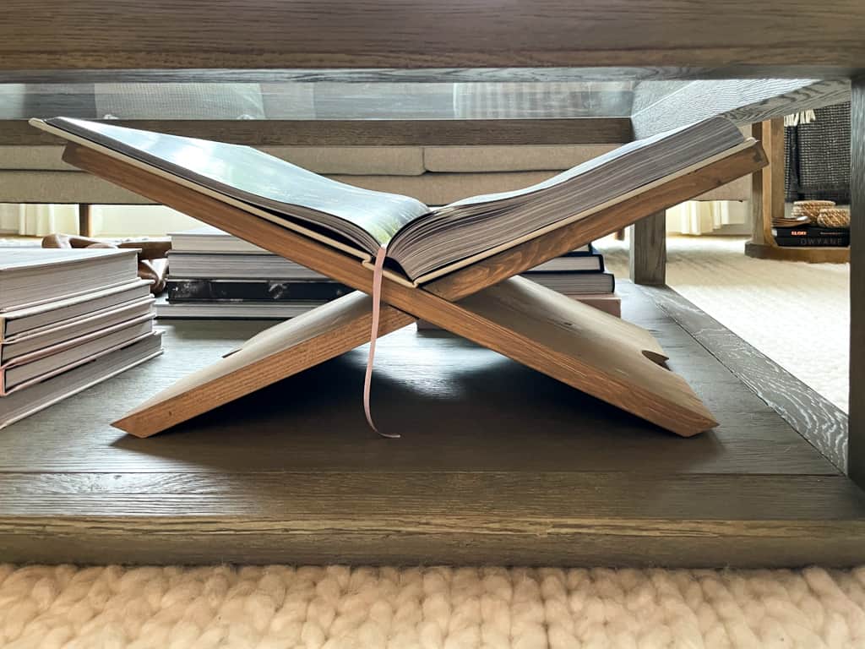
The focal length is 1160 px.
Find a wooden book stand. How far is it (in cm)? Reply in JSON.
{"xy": [442, 302], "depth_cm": 76.8}
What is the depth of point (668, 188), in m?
0.744
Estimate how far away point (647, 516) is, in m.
0.679
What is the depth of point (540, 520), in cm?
68.0
